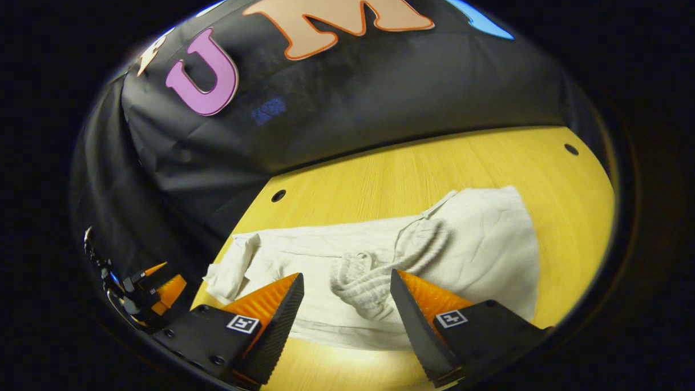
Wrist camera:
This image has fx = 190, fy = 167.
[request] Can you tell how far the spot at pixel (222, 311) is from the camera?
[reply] approx. 6.2 cm
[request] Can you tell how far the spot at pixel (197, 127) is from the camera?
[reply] approx. 40.4 cm
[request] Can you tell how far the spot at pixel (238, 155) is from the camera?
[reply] approx. 52.1 cm
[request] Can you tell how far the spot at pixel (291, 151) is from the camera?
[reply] approx. 52.2 cm
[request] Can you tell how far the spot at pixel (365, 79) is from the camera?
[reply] approx. 31.9 cm
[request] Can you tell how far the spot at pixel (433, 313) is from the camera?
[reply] approx. 7.6 cm
